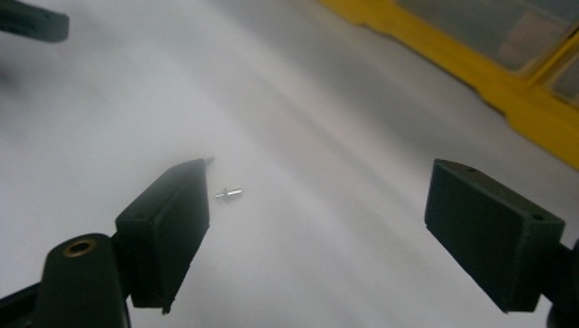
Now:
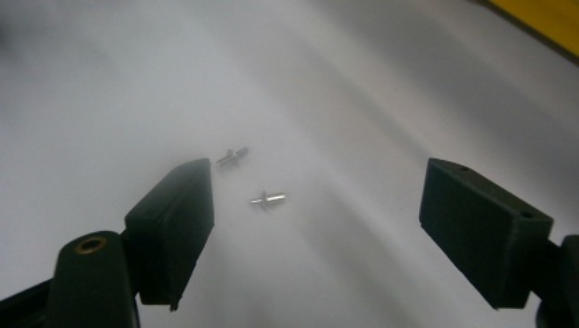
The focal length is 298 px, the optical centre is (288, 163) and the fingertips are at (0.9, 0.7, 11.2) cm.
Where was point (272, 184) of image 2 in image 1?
[232, 181]
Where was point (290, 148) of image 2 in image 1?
[246, 154]
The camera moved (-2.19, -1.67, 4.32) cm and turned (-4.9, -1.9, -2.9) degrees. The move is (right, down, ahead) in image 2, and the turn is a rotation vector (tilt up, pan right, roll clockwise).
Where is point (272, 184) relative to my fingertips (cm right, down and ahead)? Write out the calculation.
Match in image 1: (232, 181)
Lens distortion: small
Without the rotation = (232, 181) rotated by (4.9, 1.9, 2.9) degrees = (242, 153)
Disparity in y = 153 − 184 = -31 px
Pixels from centre = 153 − 163 = -10 px
Depth = (focal length × move down − pixels from centre × move ahead) ÷ disparity = (298 × (-1.67) − (-10) × 4.32) ÷ (-31) = (-497.66 − (-43.2)) ÷ (-31) = -454.46 ÷ (-31) = 14.7 cm
Right of the camera = (x − centre x) × depth ÷ focal length = (272 − 288) × 14.7 ÷ 298 = -0.8 cm
Down from the camera = (y − centre y) × depth ÷ focal length = (184 − 163) × 14.7 ÷ 298 = 1.0 cm
Offset = (right, down, depth) − fingertips = (-0.8, 1.0, 14.7) − (0.9, 0.7, 11.2) = (-1.7, 0.3, 3.5) cm
Would closing now pinch that exact spot? no
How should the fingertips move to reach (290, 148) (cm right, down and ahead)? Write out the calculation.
Match in image 1: (246, 154)
Lens distortion: small
Without the rotation = (246, 154) rotated by (4.9, 1.9, 2.9) degrees = (257, 127)
Disparity in x = 257 − 290 = -33 px
Pixels from centre = 257 − 288 = -31 px
Depth = (focal length × move right − pixels from centre × move ahead) ÷ disparity = (298 × (-2.19) − (-31) × 4.32) ÷ (-33) = (-652.62 − (-133.92)) ÷ (-33) = -518.7 ÷ (-33) = 15.7 cm
Right of the camera = (x − centre x) × depth ÷ focal length = (290 − 288) × 15.7 ÷ 298 = 0.1 cm
Down from the camera = (y − centre y) × depth ÷ focal length = (148 − 163) × 15.7 ÷ 298 = -0.8 cm
Offset = (right, down, depth) − fingertips = (0.1, -0.8, 15.7) − (0.9, 0.7, 11.2) = (-0.8, -1.5, 4.5) cm
Would closing now pinch that exact spot? no
